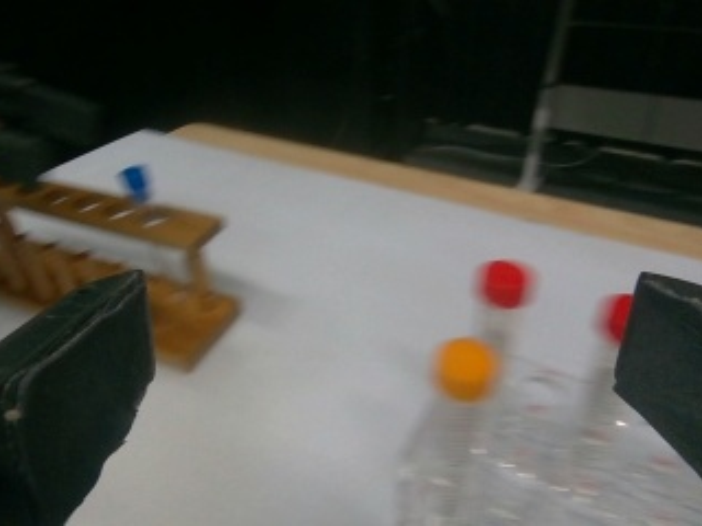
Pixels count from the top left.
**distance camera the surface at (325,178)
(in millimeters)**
546 millimeters

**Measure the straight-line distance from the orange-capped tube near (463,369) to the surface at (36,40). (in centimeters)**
136.8 centimeters

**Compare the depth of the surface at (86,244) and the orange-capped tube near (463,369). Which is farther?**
the surface at (86,244)

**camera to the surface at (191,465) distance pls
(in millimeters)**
263 millimeters

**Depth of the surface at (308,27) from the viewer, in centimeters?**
152.5 centimeters

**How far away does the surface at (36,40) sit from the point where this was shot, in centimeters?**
111.3 centimeters

